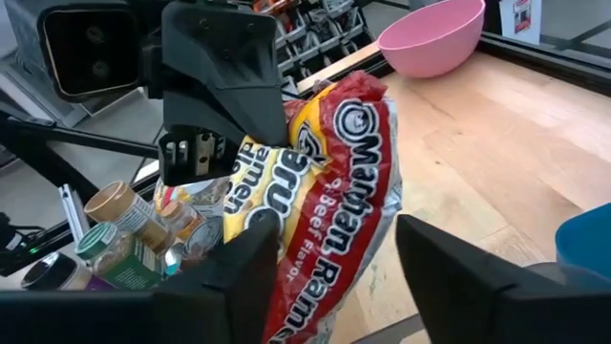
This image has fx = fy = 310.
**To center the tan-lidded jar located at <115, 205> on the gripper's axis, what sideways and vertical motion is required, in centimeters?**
left by 25.7 centimeters, down by 12.2 centimeters

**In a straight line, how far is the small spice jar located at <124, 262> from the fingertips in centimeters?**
approximately 32.7 centimeters

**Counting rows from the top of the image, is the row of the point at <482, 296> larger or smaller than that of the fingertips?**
larger

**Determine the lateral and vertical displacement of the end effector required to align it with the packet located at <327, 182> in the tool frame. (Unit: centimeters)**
left by 0.3 centimeters, up by 1.6 centimeters

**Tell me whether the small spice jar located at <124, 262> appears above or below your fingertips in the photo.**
below

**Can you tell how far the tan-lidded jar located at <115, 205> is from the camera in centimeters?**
approximately 39.6 centimeters

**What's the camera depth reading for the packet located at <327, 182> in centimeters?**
approximately 10.6 centimeters

